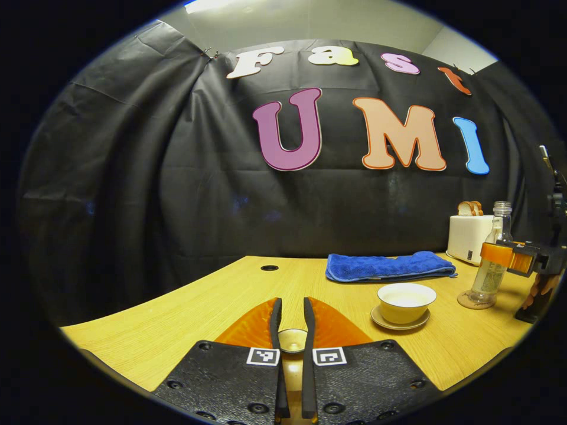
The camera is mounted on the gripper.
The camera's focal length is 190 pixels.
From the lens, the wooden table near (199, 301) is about 298 mm away.
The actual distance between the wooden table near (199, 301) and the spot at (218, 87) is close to 927 mm.
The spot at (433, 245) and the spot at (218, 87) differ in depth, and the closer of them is the spot at (433, 245).
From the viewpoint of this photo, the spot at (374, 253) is 590 mm away.
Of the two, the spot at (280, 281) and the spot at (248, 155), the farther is the spot at (248, 155).
